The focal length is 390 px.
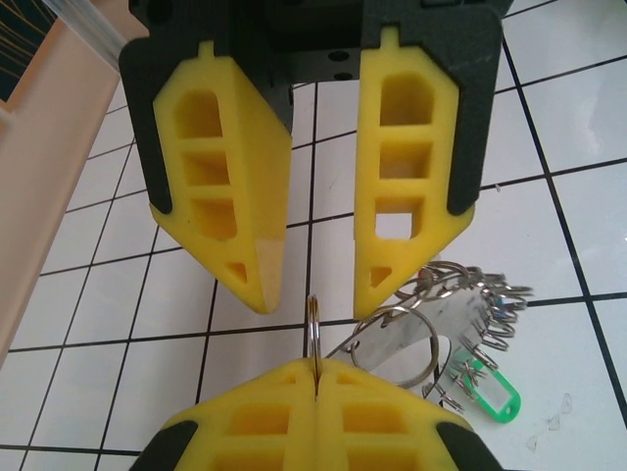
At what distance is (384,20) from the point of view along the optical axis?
0.07 meters

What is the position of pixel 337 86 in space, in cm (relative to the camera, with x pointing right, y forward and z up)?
(3.0, 44.4, 17.3)

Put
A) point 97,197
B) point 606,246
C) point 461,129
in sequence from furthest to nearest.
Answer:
point 97,197 > point 606,246 > point 461,129

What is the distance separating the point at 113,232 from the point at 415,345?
1.316 feet

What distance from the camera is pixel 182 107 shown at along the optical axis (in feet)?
0.29

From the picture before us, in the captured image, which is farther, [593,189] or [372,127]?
[593,189]

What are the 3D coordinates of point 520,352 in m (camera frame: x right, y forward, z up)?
(0.136, 0.249, -0.075)

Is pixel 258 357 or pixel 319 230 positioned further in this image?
pixel 319 230

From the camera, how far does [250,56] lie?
0.305 feet

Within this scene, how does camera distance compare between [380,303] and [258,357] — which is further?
[258,357]

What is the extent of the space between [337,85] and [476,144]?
0.40 m

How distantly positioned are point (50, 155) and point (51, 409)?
395 millimetres

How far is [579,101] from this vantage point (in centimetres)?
31.3

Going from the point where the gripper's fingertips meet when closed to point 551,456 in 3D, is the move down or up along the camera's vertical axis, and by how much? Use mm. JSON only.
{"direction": "down", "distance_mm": 91}

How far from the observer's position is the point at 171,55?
3.23 inches

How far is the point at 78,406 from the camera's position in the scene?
15.01 inches

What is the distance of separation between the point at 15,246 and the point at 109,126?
23.4cm

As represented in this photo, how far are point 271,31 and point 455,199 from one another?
0.07 metres

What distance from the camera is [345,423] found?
68mm

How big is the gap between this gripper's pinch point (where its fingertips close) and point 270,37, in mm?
94

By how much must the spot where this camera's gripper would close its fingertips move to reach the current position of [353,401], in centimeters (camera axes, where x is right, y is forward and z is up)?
(0.6, -2.3, 0.4)

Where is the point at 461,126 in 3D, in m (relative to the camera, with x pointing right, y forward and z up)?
(0.030, 0.078, 0.022)

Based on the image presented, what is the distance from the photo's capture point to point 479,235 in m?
0.30

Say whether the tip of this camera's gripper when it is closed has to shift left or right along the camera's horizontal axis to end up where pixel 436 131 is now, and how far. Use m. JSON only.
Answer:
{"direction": "right", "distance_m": 0.024}

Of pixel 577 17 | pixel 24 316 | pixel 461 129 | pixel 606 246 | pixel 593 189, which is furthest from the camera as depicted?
pixel 24 316

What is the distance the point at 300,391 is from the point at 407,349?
223mm

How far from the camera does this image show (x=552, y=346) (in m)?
0.24
